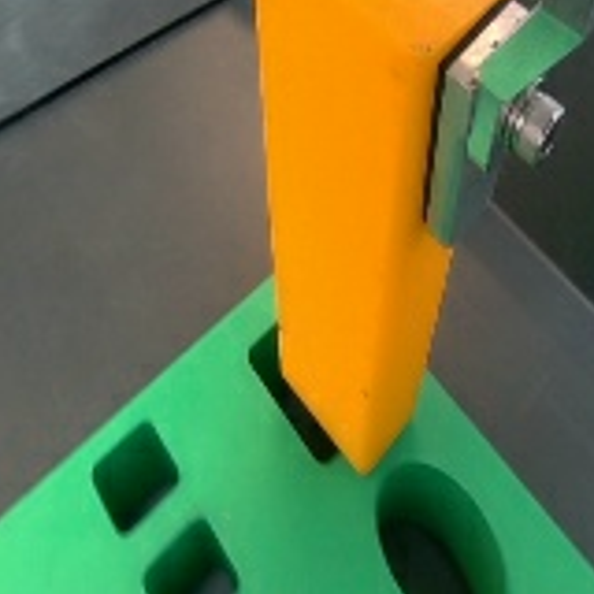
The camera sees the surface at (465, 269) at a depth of 13 inches.
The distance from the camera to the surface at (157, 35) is 17 inches.
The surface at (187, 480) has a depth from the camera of 9 inches.
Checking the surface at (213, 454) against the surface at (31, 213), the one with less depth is the surface at (213, 454).
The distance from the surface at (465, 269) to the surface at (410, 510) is 5 inches.
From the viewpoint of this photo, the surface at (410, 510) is 10 inches away.
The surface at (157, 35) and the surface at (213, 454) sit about 11 inches from each other.
